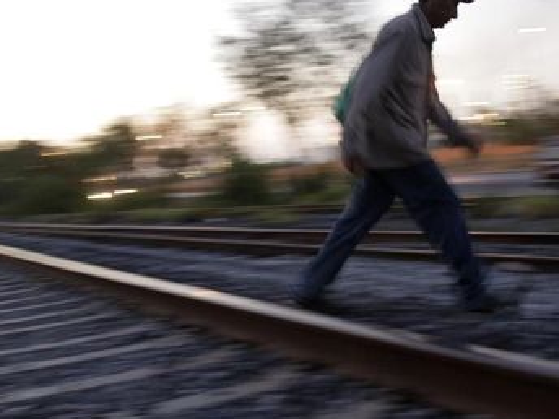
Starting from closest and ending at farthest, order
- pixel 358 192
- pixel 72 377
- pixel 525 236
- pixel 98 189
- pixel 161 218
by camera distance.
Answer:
pixel 72 377, pixel 358 192, pixel 525 236, pixel 161 218, pixel 98 189

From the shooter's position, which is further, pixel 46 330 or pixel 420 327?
pixel 46 330

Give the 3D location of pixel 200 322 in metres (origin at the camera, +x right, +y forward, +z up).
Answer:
(-0.47, 5.11, -0.68)

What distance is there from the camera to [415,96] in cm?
449

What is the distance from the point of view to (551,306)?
5164 mm

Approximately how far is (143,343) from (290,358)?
1.14 meters

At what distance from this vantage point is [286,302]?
5.89 meters

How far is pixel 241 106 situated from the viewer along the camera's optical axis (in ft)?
109

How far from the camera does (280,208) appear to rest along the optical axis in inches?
972

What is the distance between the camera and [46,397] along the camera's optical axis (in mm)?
3768

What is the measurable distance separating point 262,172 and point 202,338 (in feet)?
84.4

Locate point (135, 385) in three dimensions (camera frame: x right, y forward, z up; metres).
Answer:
(-0.65, 3.85, -0.80)

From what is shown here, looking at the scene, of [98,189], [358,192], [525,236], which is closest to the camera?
[358,192]

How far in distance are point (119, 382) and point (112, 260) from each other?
7796 mm

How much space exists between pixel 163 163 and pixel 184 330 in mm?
69699

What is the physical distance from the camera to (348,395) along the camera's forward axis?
334 cm

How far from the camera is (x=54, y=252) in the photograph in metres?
14.8

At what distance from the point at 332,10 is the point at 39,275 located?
78.5ft

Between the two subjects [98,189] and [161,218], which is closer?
[161,218]

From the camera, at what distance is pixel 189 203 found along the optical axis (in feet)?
118

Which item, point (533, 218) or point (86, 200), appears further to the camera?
point (86, 200)

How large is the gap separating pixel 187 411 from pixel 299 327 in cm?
82

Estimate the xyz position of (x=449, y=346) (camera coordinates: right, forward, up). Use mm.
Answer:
(642, 3211, -519)
